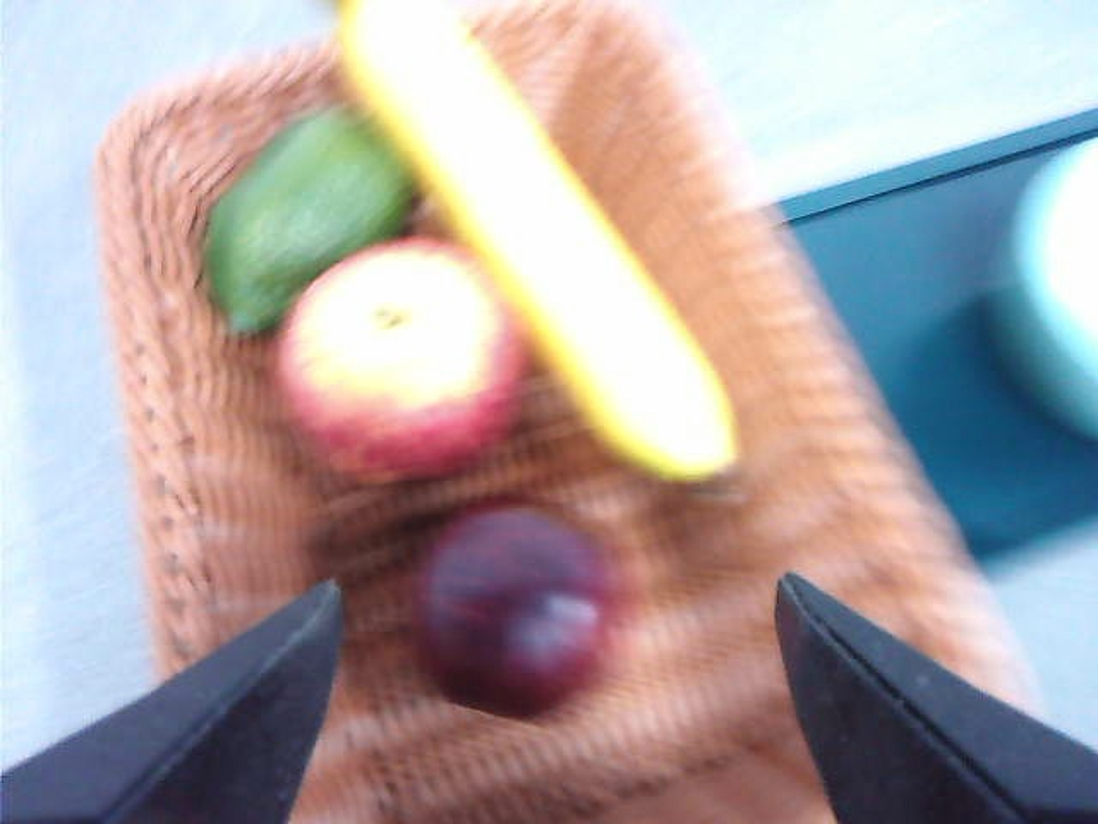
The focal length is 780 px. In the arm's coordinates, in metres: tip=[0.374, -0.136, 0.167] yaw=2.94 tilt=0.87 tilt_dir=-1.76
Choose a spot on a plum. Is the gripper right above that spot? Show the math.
Plum: at (515, 610)
Where the gripper would land: (572, 694)
Gap right in the picture ≈ -0.014 m
Gap up in the picture ≈ 0.017 m
Picture right, in the arm's axes = (cos(yaw), sin(yaw)) = (cos(2.94), sin(2.94)) = (-0.980, 0.200)
Picture up, in the arm's axes = (-sin(yaw), cos(yaw)) = (-0.200, -0.980)
Move = gap right * picture right + gap up * picture up = -0.014 * (-0.980, 0.200) + 0.017 * (-0.200, -0.980) = (0.010, -0.019) m
Goal = tip + move = (0.374, -0.136) + (0.010, -0.019) = (0.384, -0.155) m
Distance to move = sqrt(0.010^2 + (-0.019)^2) = 0.021 m
Lined up (within 0.02 m)? 0.021 >= 0.02, so no
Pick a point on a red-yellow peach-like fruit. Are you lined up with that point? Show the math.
Red-yellow peach-like fruit: at (397, 352)
Where the gripper would land: (572, 694)
Gap right in the picture ≈ -0.045 m
Gap up in the picture ≈ 0.083 m
Picture right, in the arm's axes = (cos(yaw), sin(yaw)) = (cos(2.94), sin(2.94)) = (-0.980, 0.200)
Picture up, in the arm's axes = (-sin(yaw), cos(yaw)) = (-0.200, -0.980)
Move = gap right * picture right + gap up * picture up = -0.045 * (-0.980, 0.200) + 0.083 * (-0.200, -0.980) = (0.028, -0.090) m
Goal = tip + move = (0.374, -0.136) + (0.028, -0.090) = (0.402, -0.226) m
Distance to move = sqrt(0.028^2 + (-0.090)^2) = 0.094 m
Lined up (within 0.02 m)? 0.094 >= 0.02, so no
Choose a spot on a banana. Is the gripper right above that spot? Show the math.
Banana: at (532, 258)
Where the gripper would land: (572, 694)
Gap right in the picture ≈ -0.010 m
Gap up in the picture ≈ 0.130 m
Picture right, in the arm's axes = (cos(yaw), sin(yaw)) = (cos(2.94), sin(2.94)) = (-0.980, 0.200)
Picture up, in the arm's axes = (-sin(yaw), cos(yaw)) = (-0.200, -0.980)
Move = gap right * picture right + gap up * picture up = -0.010 * (-0.980, 0.200) + 0.130 * (-0.200, -0.980) = (-0.016, -0.129) m
Goal = tip + move = (0.374, -0.136) + (-0.016, -0.129) = (0.358, -0.265) m
Distance to move = sqrt((-0.016)^2 + (-0.129)^2) = 0.130 m
Lined up (within 0.02 m)? 0.130 >= 0.02, so no
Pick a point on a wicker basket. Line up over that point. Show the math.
Wicker basket: at (189, 515)
Where the gripper would land: (572, 694)
Gap right in the picture ≈ -0.101 m
Gap up in the picture ≈ 0.045 m
Picture right, in the arm's axes = (cos(yaw), sin(yaw)) = (cos(2.94), sin(2.94)) = (-0.980, 0.200)
Picture up, in the arm's axes = (-sin(yaw), cos(yaw)) = (-0.200, -0.980)
Move = gap right * picture right + gap up * picture up = -0.101 * (-0.980, 0.200) + 0.045 * (-0.200, -0.980) = (0.090, -0.064) m
Goal = tip + move = (0.374, -0.136) + (0.090, -0.064) = (0.464, -0.200) m
Distance to move = sqrt(0.090^2 + (-0.064)^2) = 0.110 m
Already lined up (within 0.02 m)? 0.110 >= 0.02, so no
